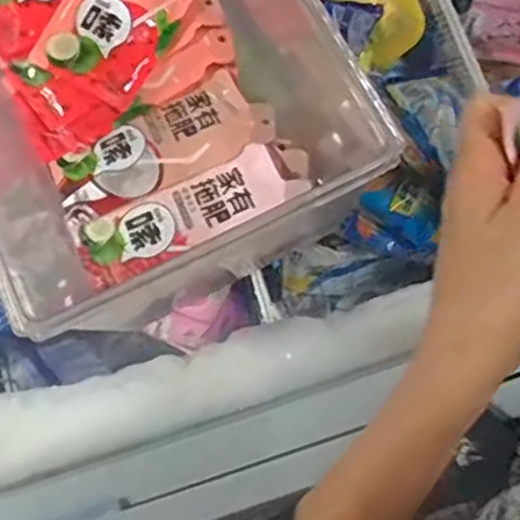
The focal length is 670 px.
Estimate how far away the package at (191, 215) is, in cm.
43.9
